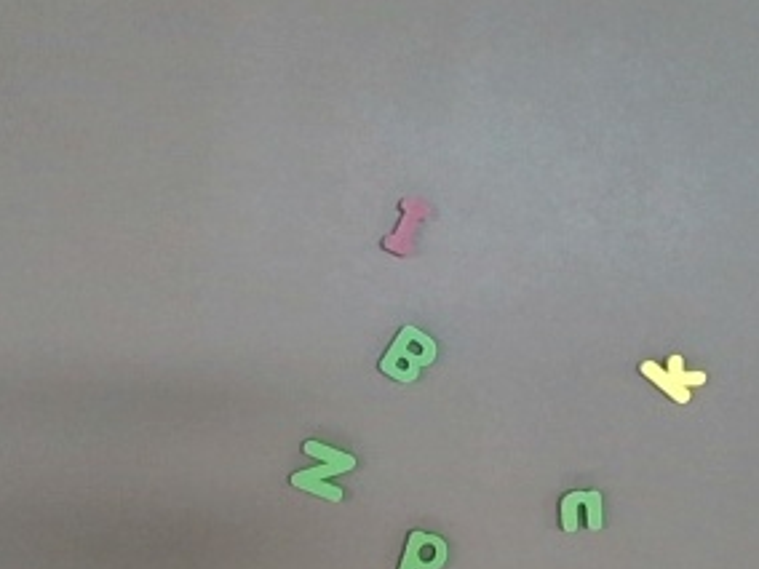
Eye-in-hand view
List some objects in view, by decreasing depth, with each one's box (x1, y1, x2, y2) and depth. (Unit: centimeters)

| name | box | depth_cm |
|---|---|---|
| green letter | [289, 438, 358, 502] | 60.7 |
| green letter | [559, 489, 607, 534] | 60.4 |
| green letter | [380, 326, 438, 385] | 59.8 |

